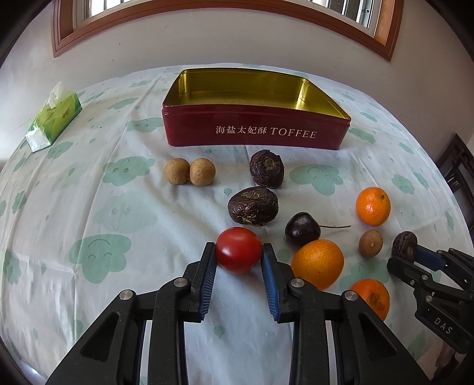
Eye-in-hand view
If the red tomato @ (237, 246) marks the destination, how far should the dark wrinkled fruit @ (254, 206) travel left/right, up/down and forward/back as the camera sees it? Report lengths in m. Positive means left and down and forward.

(0.012, 0.023, -0.021)

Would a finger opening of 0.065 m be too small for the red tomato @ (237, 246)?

no

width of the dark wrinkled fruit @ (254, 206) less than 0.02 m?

no

